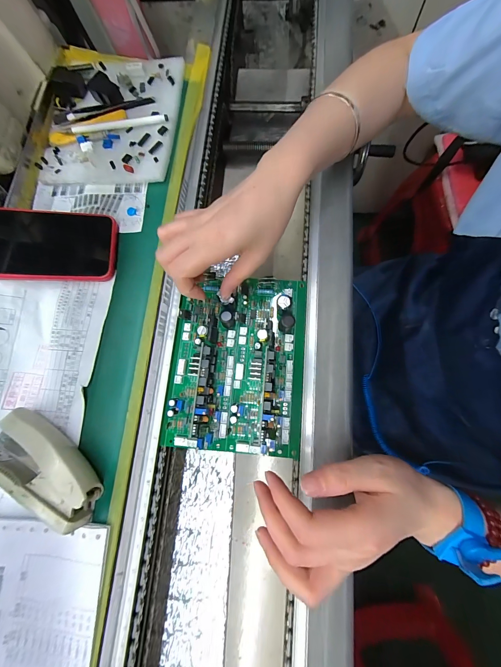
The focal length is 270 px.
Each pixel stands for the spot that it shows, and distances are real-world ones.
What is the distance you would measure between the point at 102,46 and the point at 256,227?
747 millimetres

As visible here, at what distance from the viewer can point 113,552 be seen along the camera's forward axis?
0.26 meters

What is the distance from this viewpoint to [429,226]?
0.64m

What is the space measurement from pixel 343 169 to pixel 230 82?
30.2cm

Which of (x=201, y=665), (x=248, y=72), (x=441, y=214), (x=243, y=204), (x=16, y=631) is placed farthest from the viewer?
(x=441, y=214)

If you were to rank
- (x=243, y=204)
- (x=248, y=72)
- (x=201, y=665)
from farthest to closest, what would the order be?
(x=248, y=72)
(x=201, y=665)
(x=243, y=204)

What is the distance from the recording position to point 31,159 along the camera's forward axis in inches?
13.14

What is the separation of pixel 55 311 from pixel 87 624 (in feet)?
0.91

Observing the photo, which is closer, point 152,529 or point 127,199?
point 152,529

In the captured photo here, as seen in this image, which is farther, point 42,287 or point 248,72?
point 248,72

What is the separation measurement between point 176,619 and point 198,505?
0.383ft

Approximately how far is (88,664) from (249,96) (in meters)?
0.75

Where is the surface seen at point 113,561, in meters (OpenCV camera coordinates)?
(-0.116, 0.193, 0.256)

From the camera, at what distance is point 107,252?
1.030ft

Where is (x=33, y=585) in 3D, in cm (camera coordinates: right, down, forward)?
(-18.1, 21.0, 25.7)

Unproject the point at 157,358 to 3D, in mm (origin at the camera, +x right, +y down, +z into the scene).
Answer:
(-92, 23, 285)

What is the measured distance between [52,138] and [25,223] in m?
0.13

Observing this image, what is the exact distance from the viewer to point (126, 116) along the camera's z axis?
331 mm

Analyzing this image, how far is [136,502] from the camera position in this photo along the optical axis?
26.9 cm

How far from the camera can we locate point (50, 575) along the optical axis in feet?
0.84

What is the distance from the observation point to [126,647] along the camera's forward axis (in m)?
0.26

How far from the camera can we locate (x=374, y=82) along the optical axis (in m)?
0.23

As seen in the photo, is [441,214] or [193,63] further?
[441,214]
